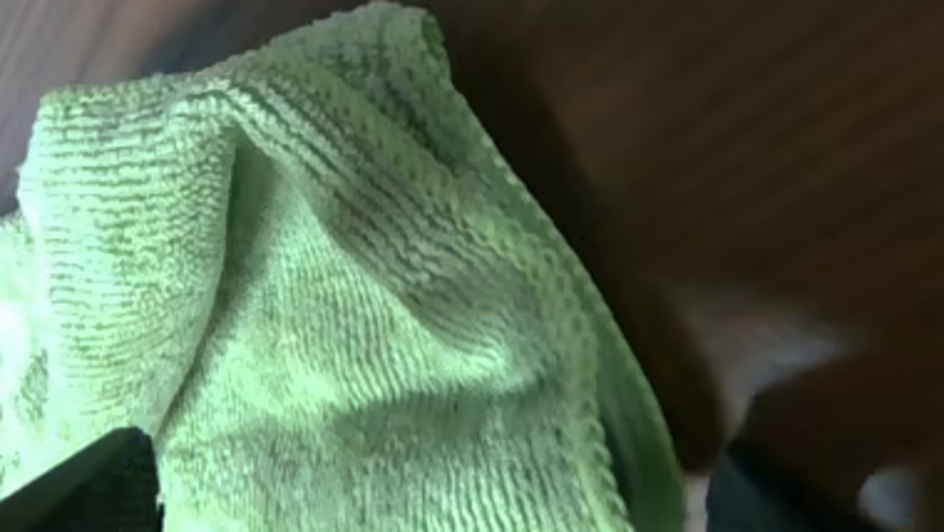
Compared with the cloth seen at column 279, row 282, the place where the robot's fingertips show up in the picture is lower.
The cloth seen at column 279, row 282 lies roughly 5 centimeters from the fingertips.
